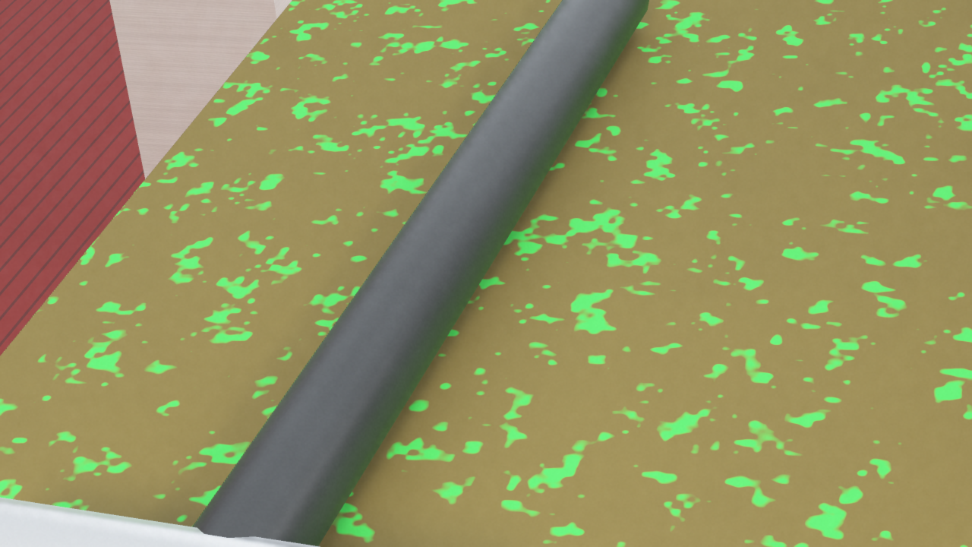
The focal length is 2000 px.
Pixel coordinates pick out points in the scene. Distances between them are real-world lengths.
Question: Pixel (165, 138) and pixel (259, 544): distance?
Answer: around 179.7 centimetres

Question: Which is closer: pixel (148, 401), pixel (28, 513)?
Answer: pixel (28, 513)

Question: Between pixel (468, 105) and pixel (259, 544), which is further from where the shot was taken?
Answer: pixel (468, 105)

Question: how far away is pixel (137, 168) from the camera in this shot
Answer: around 250.2 centimetres

Question: What's the length of the vector from pixel (468, 105) to pixel (148, 401)?
Answer: around 16.9 centimetres

